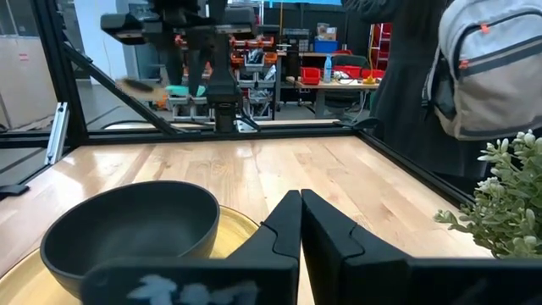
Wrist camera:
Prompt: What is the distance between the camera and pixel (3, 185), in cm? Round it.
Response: 47 centimetres

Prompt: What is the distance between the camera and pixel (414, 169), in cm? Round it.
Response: 55 centimetres

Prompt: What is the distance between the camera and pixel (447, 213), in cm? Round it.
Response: 21 centimetres

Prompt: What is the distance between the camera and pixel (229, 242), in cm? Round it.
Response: 34 centimetres

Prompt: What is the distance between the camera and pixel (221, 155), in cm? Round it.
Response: 62 centimetres

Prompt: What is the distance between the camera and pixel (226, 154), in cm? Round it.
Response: 63 centimetres

